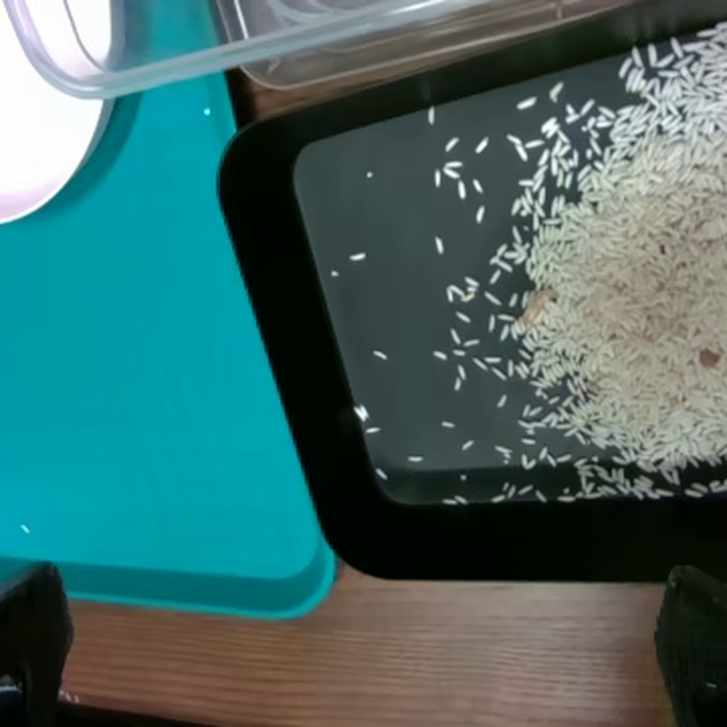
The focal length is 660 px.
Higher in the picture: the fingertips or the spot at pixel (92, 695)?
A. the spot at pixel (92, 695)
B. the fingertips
B. the fingertips

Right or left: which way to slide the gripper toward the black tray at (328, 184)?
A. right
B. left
B. left

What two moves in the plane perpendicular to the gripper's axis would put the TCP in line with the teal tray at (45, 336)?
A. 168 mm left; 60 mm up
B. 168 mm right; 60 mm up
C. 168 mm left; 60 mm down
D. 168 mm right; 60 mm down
C. 168 mm left; 60 mm down

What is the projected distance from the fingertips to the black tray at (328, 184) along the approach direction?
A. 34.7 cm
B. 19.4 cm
B. 19.4 cm

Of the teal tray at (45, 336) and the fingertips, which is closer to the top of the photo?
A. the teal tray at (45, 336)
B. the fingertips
A. the teal tray at (45, 336)

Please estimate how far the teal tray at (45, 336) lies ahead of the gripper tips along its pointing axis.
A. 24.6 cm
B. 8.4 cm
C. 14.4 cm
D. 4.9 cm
A. 24.6 cm

